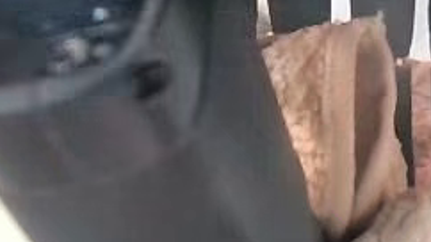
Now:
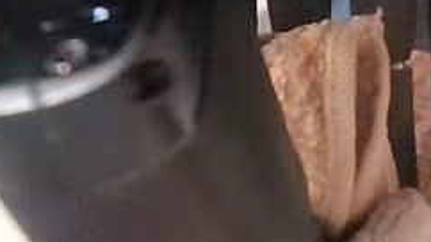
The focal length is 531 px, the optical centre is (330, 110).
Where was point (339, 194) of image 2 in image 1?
moved
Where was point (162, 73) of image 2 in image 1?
on the gripper
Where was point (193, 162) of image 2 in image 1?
on the gripper
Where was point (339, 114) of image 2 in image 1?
moved
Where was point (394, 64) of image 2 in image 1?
moved
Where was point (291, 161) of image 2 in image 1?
on the gripper
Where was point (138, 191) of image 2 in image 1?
on the gripper
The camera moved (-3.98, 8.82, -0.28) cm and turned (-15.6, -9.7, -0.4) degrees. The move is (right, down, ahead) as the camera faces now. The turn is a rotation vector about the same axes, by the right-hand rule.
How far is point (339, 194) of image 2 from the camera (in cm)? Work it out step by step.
In image 1: it moved, so can't triangulate
Depth by eye ≈ 9.2 cm
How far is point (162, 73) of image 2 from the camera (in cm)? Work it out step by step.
In image 1: it moves with the camera, so can't triangulate
Depth by eye ≈ 5.2 cm
